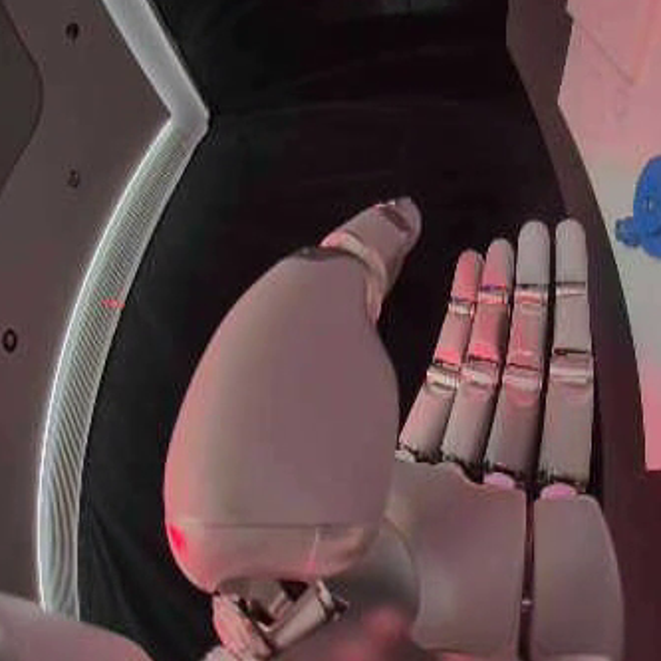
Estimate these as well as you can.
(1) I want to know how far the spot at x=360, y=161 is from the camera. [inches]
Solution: Approx. 35.0 in
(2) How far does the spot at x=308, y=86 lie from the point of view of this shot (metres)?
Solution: Approx. 1.099 m
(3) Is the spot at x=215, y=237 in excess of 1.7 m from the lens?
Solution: No
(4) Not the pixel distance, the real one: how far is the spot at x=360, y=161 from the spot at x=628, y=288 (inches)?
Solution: Approx. 34.8 in
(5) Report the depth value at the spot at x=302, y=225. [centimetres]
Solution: Approx. 90.3 cm
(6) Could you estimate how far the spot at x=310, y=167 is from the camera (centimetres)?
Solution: Approx. 96.8 cm
